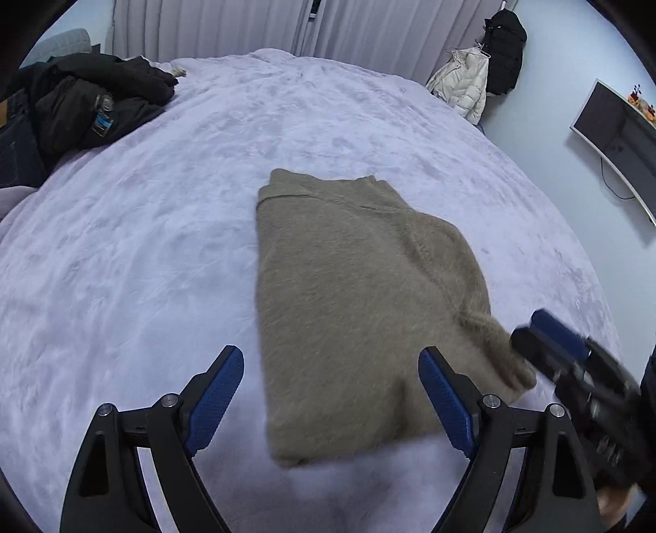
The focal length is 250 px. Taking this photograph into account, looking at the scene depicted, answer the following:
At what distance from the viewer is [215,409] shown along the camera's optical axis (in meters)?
0.073

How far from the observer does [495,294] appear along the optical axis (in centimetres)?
26.5

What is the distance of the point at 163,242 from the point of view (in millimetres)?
216

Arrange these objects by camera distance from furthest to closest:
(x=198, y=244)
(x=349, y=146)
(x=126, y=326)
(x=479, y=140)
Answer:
(x=479, y=140) > (x=349, y=146) > (x=198, y=244) > (x=126, y=326)

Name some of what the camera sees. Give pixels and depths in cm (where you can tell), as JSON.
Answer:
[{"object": "tan knitted sweater", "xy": [353, 295], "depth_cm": 18.3}, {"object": "dark monitor", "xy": [615, 135]}, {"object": "lilac bedspread", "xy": [164, 230], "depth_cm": 22.4}]

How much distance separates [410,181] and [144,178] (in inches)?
15.33

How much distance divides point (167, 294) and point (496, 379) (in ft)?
0.975

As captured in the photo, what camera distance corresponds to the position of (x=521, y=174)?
0.566 metres

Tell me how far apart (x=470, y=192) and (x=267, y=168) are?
340 mm

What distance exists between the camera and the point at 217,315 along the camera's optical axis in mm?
190

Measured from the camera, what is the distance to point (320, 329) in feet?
0.542

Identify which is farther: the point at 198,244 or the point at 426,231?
the point at 426,231

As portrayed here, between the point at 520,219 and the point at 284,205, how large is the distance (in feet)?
1.500

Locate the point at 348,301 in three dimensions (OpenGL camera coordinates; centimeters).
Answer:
(1.3, -1.5, -17.9)

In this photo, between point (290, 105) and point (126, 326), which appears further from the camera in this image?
point (290, 105)

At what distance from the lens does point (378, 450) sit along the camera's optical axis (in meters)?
0.150

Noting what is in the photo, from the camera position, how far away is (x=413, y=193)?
33.6 centimetres

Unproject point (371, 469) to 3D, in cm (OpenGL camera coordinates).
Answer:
(3.0, -13.4, -14.1)
